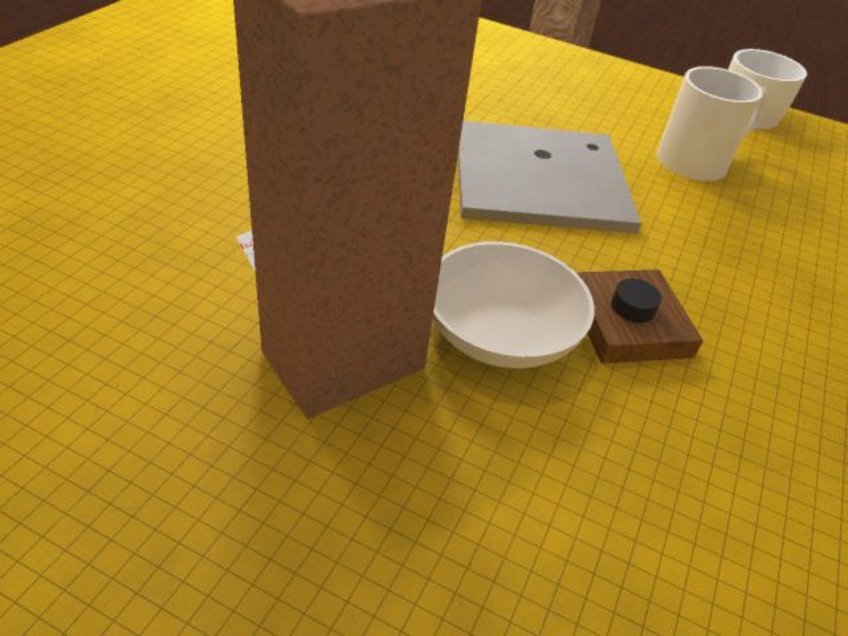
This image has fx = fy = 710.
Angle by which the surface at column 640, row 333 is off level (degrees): 0
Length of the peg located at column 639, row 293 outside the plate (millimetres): 13
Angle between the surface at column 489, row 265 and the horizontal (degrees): 57
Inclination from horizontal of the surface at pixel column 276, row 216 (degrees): 90
